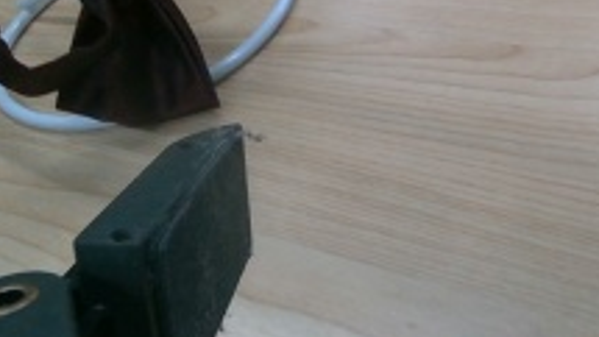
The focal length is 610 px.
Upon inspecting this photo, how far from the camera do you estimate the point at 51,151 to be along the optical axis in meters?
0.234

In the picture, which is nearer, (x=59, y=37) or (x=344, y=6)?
(x=344, y=6)

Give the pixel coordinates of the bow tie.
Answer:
(115, 37)

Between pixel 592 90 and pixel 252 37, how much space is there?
127 mm

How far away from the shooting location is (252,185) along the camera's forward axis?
0.195 meters

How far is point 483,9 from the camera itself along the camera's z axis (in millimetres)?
216

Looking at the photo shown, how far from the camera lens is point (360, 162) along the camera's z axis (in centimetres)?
18.7

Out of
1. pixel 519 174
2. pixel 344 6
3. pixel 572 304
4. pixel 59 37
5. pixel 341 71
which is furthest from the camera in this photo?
pixel 59 37

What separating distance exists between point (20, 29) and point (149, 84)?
0.380 feet

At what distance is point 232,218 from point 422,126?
10.5cm

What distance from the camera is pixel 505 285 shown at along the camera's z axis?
0.148 metres

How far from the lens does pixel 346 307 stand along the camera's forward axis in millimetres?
159

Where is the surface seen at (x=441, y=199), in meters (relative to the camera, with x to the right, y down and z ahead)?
(0.041, 0.009, 0.169)

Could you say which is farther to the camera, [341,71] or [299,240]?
[341,71]

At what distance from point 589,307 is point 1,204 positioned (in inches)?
7.41

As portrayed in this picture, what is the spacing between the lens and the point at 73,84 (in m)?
0.212

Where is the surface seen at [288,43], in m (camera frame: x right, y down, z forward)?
(-0.003, -0.049, 0.238)

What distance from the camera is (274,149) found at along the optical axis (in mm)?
202
